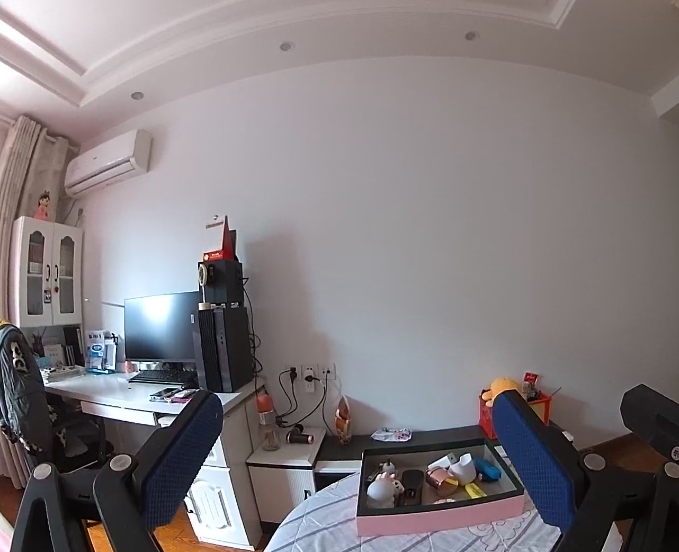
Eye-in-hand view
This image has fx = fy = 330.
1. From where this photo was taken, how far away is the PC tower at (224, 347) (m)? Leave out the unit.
1.31
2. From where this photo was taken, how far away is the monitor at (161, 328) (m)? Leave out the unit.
1.55
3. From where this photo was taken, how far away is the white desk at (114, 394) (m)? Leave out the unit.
1.21
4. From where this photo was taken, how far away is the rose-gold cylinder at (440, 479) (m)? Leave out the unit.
0.49
